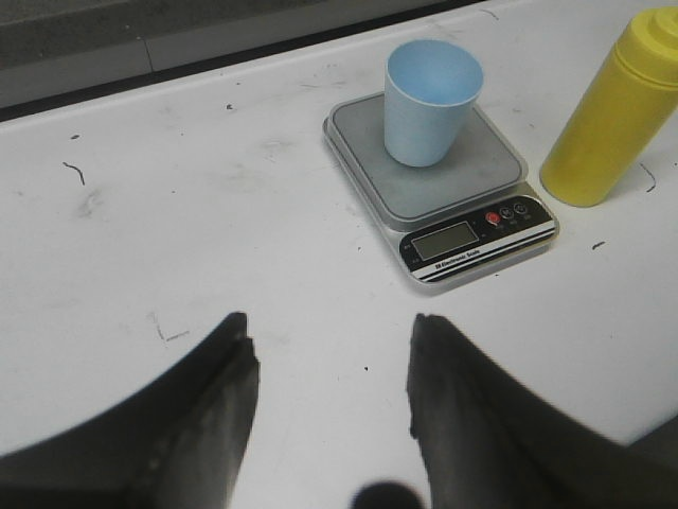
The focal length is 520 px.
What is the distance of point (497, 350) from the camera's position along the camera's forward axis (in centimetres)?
40.0

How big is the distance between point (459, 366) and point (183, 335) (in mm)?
333

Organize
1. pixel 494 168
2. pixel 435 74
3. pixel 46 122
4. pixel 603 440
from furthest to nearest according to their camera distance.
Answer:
pixel 46 122 > pixel 494 168 > pixel 435 74 > pixel 603 440

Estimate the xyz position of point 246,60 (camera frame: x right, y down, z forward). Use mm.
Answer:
(-103, -187, 574)

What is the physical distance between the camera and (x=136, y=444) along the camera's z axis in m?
0.068

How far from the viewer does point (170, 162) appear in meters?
0.485

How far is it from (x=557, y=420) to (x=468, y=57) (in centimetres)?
37.5

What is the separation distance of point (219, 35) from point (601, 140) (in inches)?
14.78

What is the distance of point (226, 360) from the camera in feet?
0.320

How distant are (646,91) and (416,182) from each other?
17.8 cm

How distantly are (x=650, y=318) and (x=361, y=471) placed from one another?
0.870 ft

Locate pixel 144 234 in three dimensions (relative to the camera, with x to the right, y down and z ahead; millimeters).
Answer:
(-164, 3, 438)

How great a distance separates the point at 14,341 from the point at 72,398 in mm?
65

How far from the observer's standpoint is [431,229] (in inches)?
17.07

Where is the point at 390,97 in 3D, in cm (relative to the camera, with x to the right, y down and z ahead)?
(3.9, -10.2, 39.7)

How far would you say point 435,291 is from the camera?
0.425 meters

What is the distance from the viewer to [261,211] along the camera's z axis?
1.510ft

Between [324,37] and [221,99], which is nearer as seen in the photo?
[221,99]

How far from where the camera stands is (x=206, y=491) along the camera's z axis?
84 mm

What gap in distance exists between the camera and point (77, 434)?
7.1 centimetres

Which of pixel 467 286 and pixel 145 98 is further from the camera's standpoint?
pixel 145 98

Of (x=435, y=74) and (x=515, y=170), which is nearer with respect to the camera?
(x=435, y=74)

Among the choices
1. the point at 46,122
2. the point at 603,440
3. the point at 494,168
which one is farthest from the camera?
the point at 46,122
